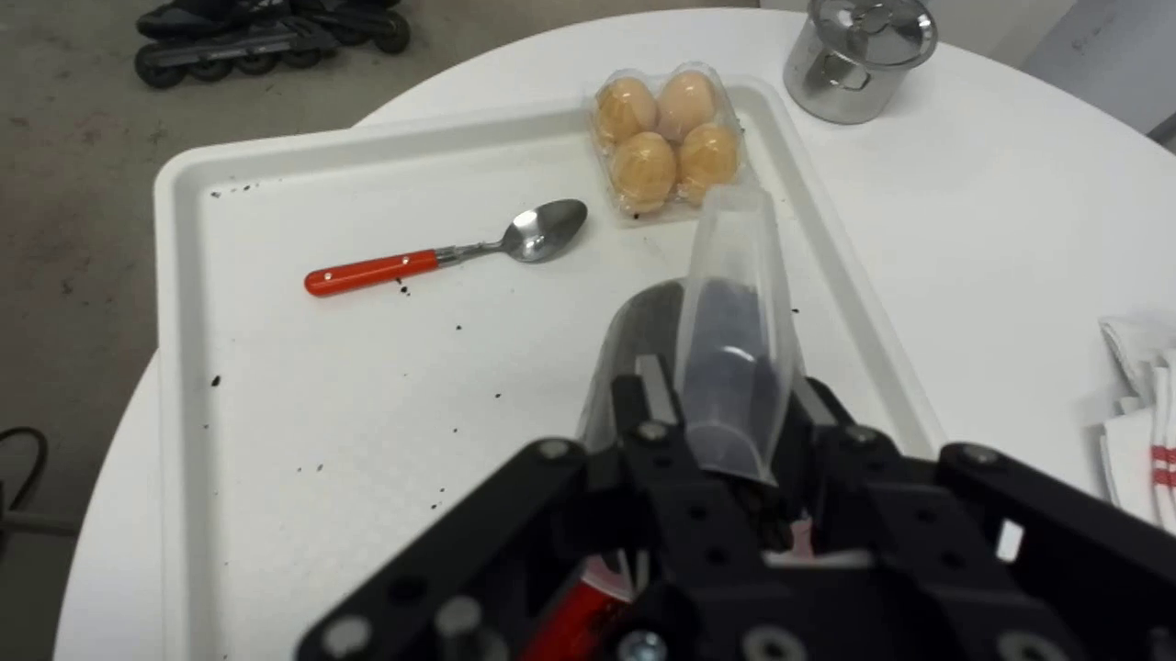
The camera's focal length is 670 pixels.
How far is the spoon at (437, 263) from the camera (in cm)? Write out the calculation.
Physical size: about 17.9 cm
Edges: (328, 296), (585, 220)
Size in pixels = sqrt((585 - 328)^2 + (296 - 220)^2) = 268 px
Distance from the camera = focal length * physical size / size in pixels = 670 * 17.9 / 268 = 44.7 cm
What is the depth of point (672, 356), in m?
0.18
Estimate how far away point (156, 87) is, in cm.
151.8
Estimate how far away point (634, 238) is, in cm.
48.1
